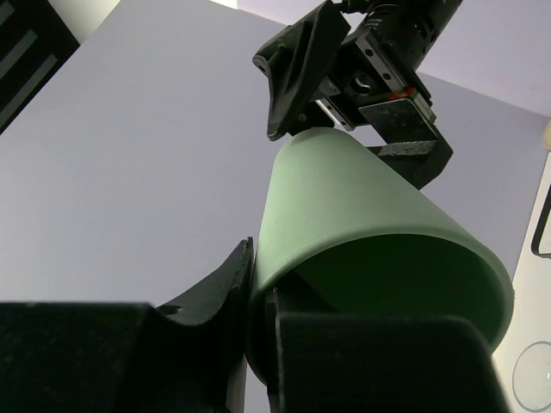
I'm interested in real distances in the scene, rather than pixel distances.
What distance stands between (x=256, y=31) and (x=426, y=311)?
2.829ft

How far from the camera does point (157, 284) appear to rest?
0.671 m

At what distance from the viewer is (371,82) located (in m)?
0.241

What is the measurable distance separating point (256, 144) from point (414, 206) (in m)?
0.667

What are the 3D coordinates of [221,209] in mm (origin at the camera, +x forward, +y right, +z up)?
(710, -110, -1)

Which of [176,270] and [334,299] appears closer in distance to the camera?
[334,299]

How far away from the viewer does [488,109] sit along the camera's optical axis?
803mm

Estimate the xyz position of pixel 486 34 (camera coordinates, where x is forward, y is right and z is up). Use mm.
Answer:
(684, 436, 357)

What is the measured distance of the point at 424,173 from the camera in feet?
0.751

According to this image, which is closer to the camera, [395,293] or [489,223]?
[395,293]

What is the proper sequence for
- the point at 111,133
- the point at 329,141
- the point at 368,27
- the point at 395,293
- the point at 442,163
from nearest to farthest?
the point at 395,293, the point at 329,141, the point at 368,27, the point at 442,163, the point at 111,133

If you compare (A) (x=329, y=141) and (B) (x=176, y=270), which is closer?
(A) (x=329, y=141)

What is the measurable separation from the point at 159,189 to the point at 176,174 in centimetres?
5.0

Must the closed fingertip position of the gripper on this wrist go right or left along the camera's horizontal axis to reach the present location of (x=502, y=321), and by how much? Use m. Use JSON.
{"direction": "right", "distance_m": 0.081}

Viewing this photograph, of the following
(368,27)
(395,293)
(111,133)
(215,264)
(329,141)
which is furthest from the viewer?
(111,133)

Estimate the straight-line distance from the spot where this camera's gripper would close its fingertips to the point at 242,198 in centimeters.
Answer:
57.1

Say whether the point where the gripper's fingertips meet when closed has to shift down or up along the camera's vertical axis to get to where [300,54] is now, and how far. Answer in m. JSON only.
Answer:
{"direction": "up", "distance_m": 0.111}

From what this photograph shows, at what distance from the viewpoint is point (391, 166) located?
247mm

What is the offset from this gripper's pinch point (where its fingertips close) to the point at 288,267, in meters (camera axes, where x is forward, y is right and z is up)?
(-0.057, 0.010, 0.002)

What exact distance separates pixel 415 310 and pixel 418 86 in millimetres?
150

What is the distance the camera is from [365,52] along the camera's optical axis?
214 mm

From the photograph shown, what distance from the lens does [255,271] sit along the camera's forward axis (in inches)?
4.18

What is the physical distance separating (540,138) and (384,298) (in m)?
0.870

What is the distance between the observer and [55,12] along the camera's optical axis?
123.7cm

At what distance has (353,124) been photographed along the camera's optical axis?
0.971 ft

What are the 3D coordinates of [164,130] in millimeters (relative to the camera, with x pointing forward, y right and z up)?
(765, -251, 179)

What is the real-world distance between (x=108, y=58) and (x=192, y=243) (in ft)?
1.724
